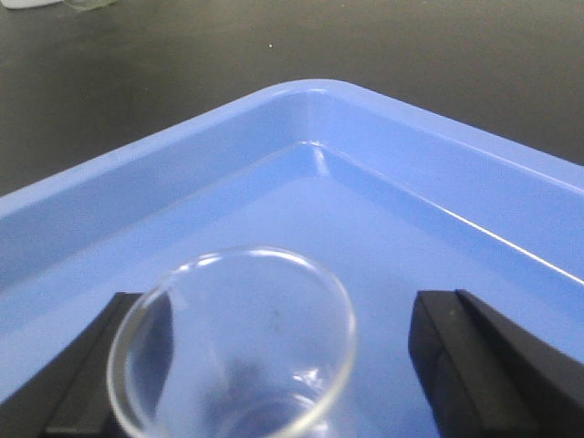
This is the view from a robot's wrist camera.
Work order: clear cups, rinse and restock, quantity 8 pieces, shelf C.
From this vantage point, how far off is the bright blue plastic tray at [383, 210], in cm? No need to be exact. Number only.
=> 20
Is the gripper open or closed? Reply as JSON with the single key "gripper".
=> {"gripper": "open"}
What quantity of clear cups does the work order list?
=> The work order lists 8 pieces.
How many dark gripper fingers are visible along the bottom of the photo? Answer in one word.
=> Two
Identify the one closer to the camera: the surface at [369, 256] or the surface at [324, 134].
=> surface at [369, 256]
how far away is the surface at [257, 373] from the camera in this shot
Answer in cm. No need to be exact. Number only.
=> 12
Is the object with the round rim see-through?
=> Yes, it's clear.
